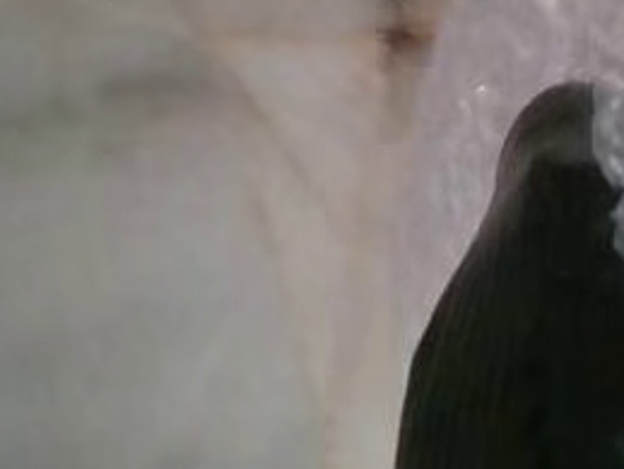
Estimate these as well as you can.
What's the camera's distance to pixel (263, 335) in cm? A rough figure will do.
Roughly 73 centimeters from the viewpoint.
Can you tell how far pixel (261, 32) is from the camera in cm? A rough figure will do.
Its depth is about 79 centimeters.
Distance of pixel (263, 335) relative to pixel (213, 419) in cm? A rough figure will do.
That's roughly 7 centimeters.
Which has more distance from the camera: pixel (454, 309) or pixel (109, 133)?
Pixel (109, 133) is deeper.
